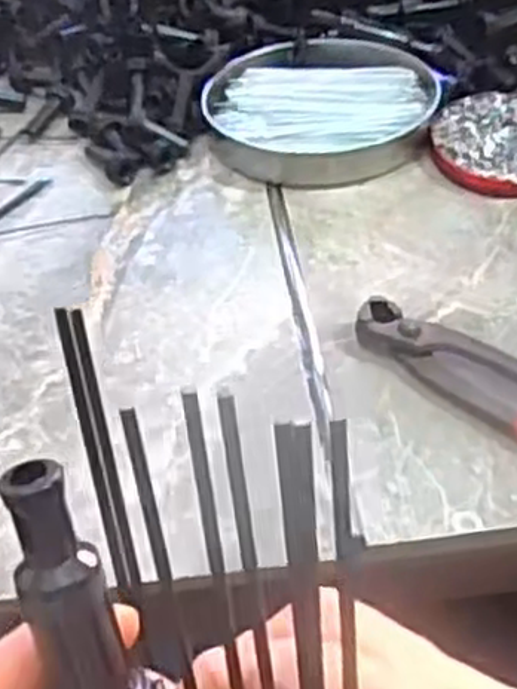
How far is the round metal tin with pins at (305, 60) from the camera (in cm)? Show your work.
Edges: (201, 101), (441, 101)
Real span ≈ 14.3 cm
Span in pixels = 441 - 201 = 240 px
Focal length ≈ 1010 px
Depth = focal length · real span / span in pixels = 1010 · 14.3 / 240 = 60.2 cm
